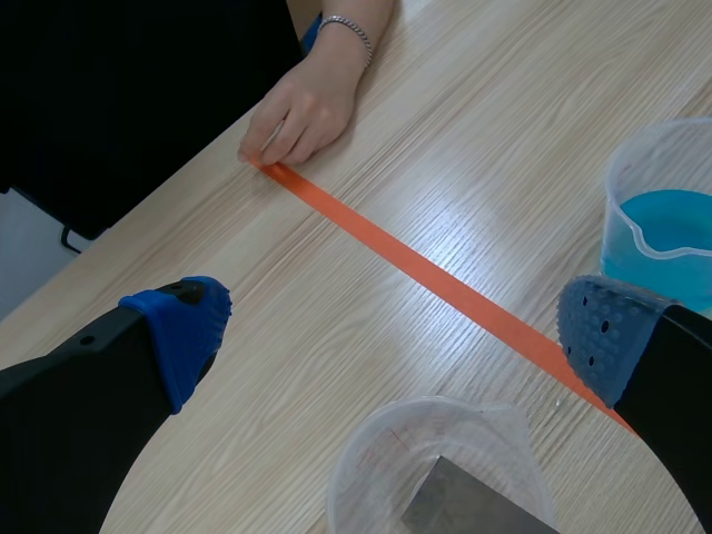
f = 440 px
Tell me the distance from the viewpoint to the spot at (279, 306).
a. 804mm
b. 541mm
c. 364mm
c. 364mm
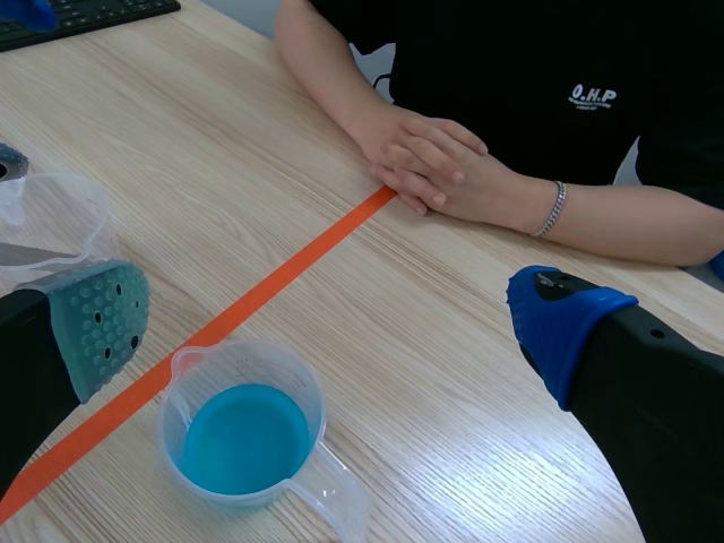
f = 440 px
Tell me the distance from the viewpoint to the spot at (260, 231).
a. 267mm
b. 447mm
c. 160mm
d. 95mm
b. 447mm
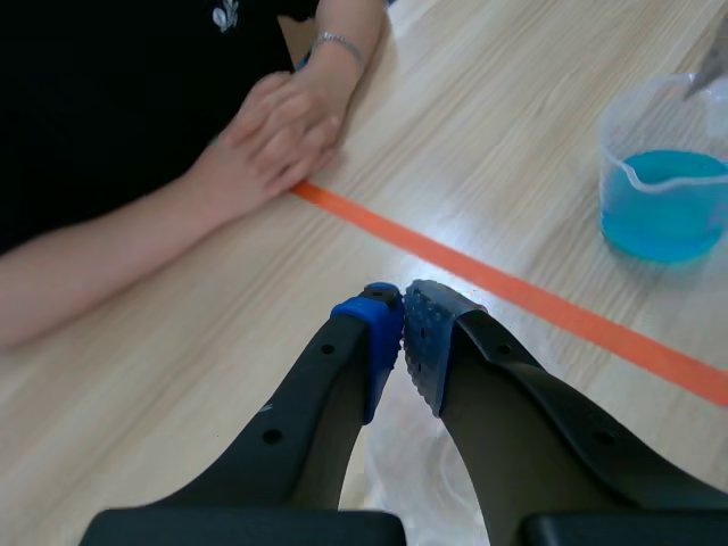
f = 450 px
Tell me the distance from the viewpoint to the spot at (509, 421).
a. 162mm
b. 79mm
b. 79mm
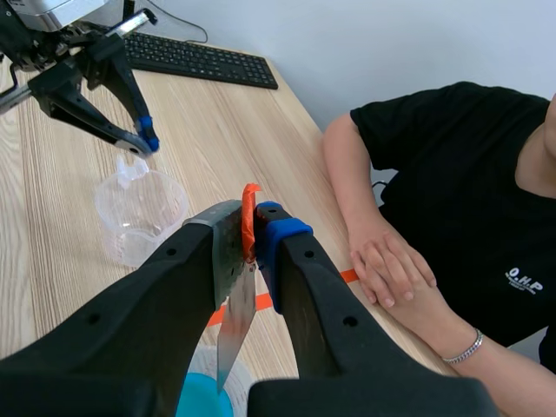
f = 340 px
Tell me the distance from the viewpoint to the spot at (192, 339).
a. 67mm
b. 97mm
b. 97mm
